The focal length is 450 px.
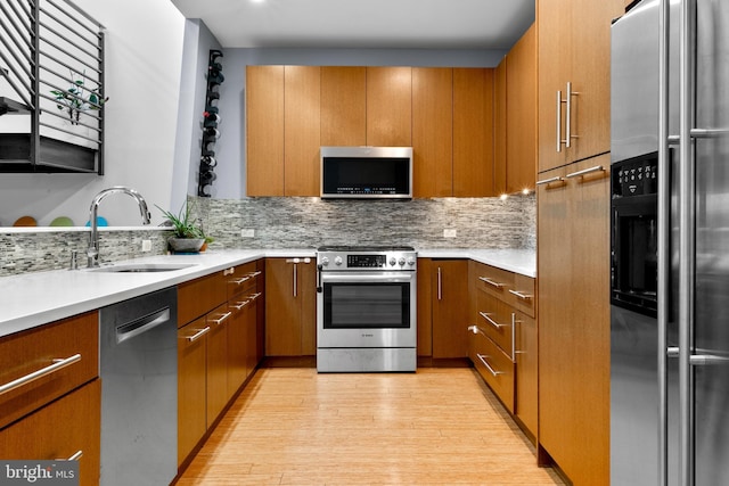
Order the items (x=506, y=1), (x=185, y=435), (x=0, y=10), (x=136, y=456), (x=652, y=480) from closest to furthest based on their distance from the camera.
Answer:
(x=652, y=480) < (x=136, y=456) < (x=185, y=435) < (x=0, y=10) < (x=506, y=1)

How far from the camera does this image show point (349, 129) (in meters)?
3.80

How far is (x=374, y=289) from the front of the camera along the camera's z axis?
351cm

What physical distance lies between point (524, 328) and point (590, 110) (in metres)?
1.13

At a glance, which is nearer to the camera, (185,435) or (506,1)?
(185,435)

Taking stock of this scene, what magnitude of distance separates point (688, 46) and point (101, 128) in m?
3.37

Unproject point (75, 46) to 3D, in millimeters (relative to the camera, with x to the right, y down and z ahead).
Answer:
(-1787, -1219, 2801)

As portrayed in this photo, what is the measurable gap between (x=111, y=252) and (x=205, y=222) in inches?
59.9

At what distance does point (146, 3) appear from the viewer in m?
3.40

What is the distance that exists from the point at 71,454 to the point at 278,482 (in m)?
1.03

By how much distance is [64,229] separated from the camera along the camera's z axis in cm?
208

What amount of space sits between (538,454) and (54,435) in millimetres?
1937

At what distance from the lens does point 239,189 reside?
409cm

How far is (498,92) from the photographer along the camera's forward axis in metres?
3.70

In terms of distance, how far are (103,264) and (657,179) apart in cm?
241

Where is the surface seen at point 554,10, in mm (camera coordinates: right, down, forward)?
(806, -988, 1924)

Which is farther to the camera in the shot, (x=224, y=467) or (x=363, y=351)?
(x=363, y=351)

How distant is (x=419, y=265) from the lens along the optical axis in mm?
3602

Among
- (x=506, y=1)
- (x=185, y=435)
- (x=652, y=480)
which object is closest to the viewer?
(x=652, y=480)

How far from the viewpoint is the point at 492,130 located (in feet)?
12.6

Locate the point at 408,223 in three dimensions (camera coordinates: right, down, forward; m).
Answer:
(0.40, -0.18, 4.16)

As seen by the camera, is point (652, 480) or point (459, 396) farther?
point (459, 396)

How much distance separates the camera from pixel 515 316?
240 centimetres
